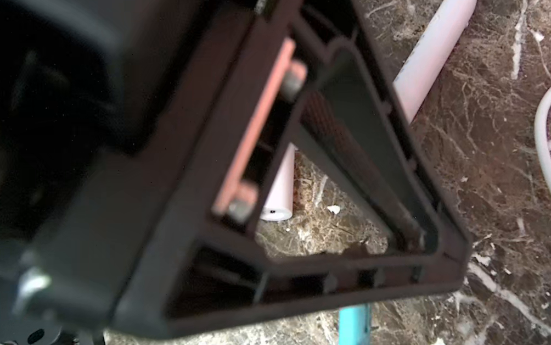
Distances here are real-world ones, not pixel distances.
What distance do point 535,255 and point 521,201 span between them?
0.033 meters

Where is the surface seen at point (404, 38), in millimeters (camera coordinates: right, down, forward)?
(102, -98, 281)

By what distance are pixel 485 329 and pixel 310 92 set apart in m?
0.188

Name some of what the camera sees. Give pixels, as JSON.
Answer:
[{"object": "teal cable", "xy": [352, 344]}]

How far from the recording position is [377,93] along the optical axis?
0.259 feet

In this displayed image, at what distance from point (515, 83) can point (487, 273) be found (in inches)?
5.20

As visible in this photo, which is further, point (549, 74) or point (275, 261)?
point (549, 74)

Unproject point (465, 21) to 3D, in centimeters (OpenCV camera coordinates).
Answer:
(14.0, -10.4, 25.5)

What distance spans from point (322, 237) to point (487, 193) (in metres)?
0.109

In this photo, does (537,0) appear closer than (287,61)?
No

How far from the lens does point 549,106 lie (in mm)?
217

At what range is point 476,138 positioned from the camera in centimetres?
23.2

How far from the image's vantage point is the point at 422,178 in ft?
0.291

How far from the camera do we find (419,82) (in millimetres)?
238

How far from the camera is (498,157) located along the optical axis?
0.222 meters

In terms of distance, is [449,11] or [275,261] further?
[449,11]

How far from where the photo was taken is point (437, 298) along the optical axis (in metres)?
0.200

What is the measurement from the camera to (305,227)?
9.53 inches
